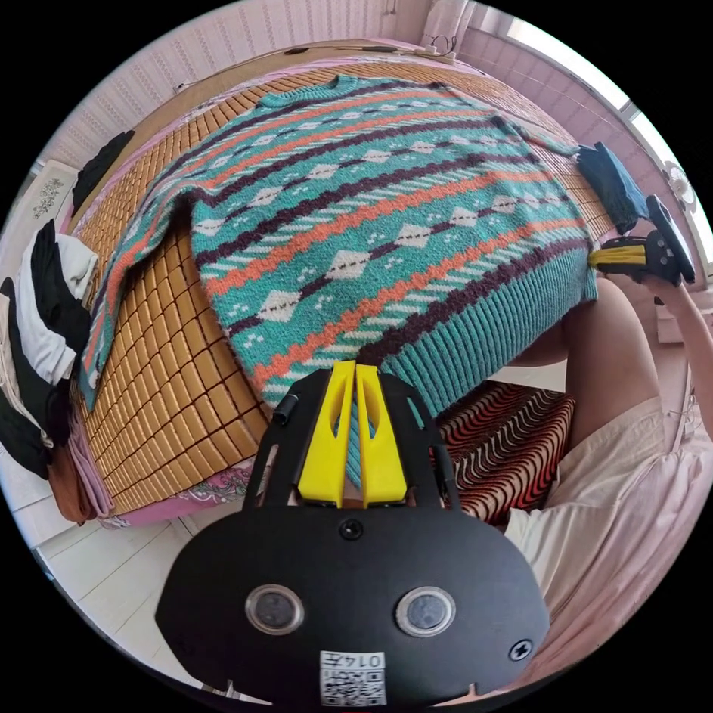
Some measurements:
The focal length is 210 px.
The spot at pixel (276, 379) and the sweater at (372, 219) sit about 28.3 cm from each other.
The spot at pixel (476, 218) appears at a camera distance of 30.4 cm.
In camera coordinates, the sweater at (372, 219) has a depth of 29.9 cm.
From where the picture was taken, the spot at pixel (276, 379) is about 27.6 cm away.
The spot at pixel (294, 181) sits 30.1 cm from the camera.
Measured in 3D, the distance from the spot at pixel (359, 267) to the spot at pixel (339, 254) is 3.7 cm.
